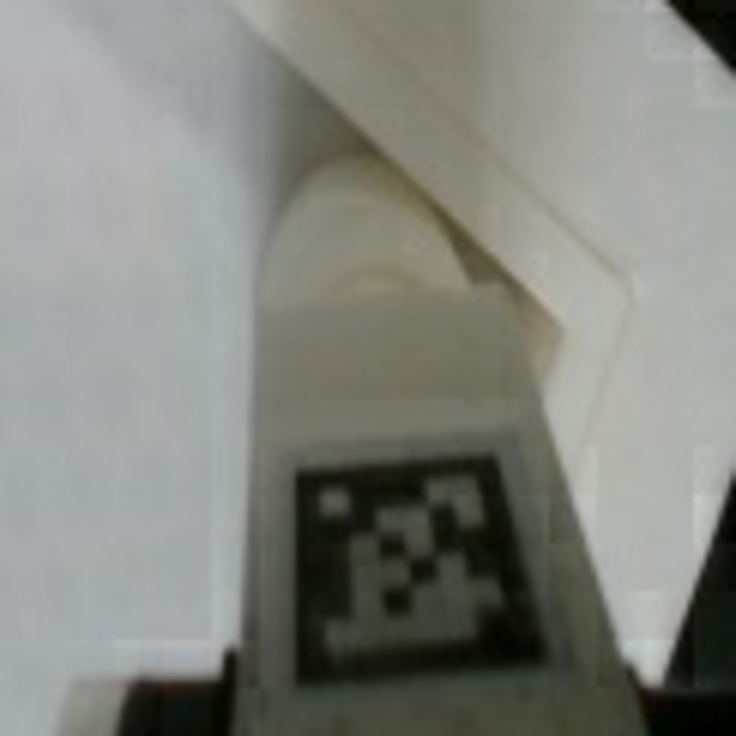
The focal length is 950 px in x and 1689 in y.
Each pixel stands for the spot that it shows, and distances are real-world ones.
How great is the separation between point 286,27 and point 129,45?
3.6 cm

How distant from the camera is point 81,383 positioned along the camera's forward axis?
0.153 meters

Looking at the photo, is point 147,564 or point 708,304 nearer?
point 708,304

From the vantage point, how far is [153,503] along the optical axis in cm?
15.8

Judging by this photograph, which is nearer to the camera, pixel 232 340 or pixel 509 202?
pixel 509 202

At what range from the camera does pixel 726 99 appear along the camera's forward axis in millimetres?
126

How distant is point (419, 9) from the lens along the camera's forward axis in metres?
0.121

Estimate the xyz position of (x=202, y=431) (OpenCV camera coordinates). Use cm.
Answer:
(-2.7, 0.6, 15.6)

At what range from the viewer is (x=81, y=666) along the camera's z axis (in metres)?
0.161

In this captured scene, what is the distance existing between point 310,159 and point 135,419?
1.46 inches

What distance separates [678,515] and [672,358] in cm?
1.3

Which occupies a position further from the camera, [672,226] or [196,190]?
[196,190]

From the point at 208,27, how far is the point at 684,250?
0.073 meters

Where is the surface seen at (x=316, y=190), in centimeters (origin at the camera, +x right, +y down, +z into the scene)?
(-0.8, -1.5, 14.5)

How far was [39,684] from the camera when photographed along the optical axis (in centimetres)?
16.1

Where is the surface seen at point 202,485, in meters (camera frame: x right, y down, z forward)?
(-0.027, 0.011, 0.158)

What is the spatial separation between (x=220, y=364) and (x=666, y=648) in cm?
7.2

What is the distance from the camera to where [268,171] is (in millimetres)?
150

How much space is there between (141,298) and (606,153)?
0.240ft

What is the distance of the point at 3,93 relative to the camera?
0.145 meters

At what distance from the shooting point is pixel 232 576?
0.161 metres
